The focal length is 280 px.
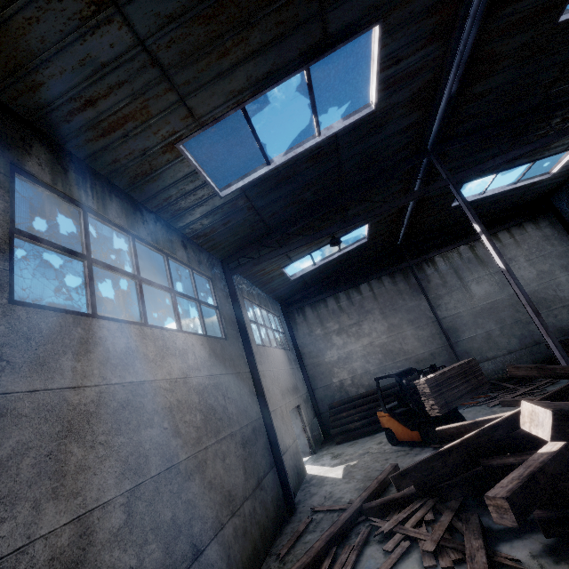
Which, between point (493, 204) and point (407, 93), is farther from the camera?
point (493, 204)

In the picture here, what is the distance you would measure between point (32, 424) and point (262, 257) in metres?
7.64

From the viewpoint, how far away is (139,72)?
439 cm

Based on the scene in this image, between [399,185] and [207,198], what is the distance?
747 cm

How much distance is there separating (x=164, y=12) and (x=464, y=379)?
10.9 meters

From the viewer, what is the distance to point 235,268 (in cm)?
1010

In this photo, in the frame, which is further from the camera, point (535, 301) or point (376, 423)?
point (535, 301)

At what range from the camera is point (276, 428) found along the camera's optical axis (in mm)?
9336

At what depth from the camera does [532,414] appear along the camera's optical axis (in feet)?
7.36

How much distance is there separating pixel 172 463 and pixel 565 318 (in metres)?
18.4

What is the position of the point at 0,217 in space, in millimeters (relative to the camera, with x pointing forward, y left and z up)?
(3391, 3385, 800)

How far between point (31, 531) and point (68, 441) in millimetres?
769

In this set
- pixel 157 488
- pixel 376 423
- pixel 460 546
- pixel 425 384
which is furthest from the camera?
pixel 376 423

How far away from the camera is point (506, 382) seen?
13930mm

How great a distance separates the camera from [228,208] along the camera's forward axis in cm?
801

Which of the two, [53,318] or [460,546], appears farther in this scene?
[460,546]

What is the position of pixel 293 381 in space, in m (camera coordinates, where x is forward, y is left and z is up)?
(13.77, -0.45, -4.71)

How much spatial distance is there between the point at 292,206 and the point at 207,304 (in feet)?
13.5

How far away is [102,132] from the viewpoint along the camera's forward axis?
4.92 metres

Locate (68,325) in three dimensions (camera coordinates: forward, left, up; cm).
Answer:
(369, 281, -54)

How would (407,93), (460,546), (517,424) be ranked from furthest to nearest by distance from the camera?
(407,93) > (517,424) > (460,546)

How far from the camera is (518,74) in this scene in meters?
7.46

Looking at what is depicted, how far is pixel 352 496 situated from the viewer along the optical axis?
7414mm
